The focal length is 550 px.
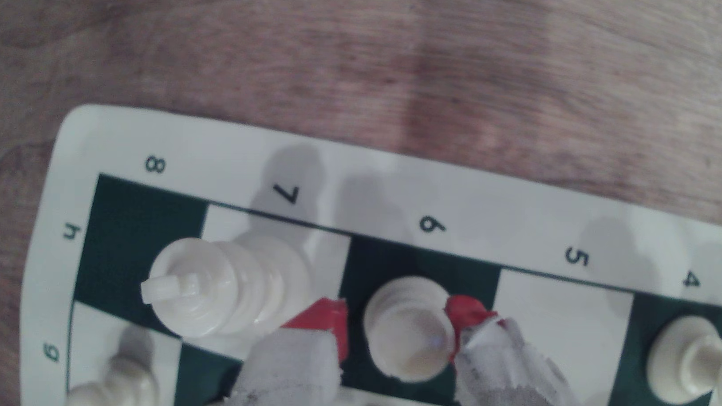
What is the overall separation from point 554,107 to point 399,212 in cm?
5.0

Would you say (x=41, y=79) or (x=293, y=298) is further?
(x=41, y=79)

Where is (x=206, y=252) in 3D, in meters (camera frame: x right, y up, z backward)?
(-0.025, -0.008, -0.084)

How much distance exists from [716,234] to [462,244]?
0.078 metres

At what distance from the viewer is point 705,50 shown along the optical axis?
0.137 metres

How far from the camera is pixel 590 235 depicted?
13.1cm

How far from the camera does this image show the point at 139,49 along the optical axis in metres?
0.148

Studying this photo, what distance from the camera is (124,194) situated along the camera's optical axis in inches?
5.52

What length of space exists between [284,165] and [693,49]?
0.130m

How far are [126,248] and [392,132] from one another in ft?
0.260

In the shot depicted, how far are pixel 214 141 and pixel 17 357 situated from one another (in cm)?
10.1

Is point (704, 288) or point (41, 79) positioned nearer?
point (704, 288)

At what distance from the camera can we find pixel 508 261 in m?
0.132

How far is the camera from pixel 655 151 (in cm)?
13.4

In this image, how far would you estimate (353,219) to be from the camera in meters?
0.136

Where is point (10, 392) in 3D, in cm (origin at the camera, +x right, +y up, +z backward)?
(-12.2, -6.4, -13.4)

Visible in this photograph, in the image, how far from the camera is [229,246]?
99 millimetres

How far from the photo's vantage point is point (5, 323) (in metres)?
0.138

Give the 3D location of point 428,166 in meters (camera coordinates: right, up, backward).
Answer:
(0.017, 0.009, -0.136)
